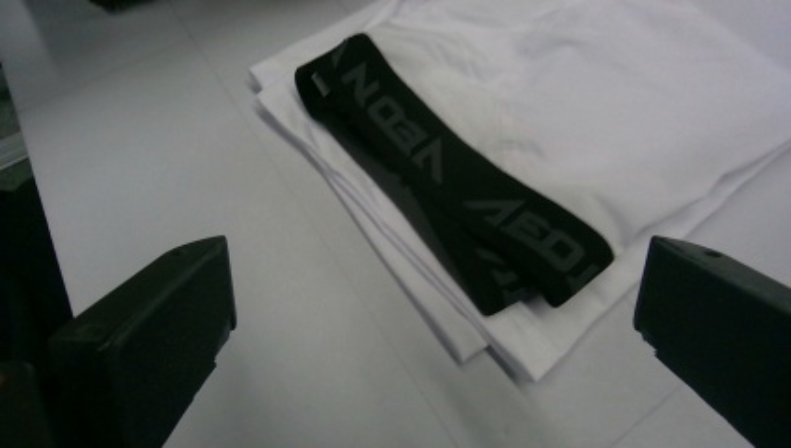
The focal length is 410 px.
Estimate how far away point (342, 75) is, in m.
0.190
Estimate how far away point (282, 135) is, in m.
0.216
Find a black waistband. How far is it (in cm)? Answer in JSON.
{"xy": [515, 247], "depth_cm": 15.9}
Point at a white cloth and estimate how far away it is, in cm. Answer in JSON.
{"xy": [610, 98], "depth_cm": 20.6}
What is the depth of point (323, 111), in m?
0.206
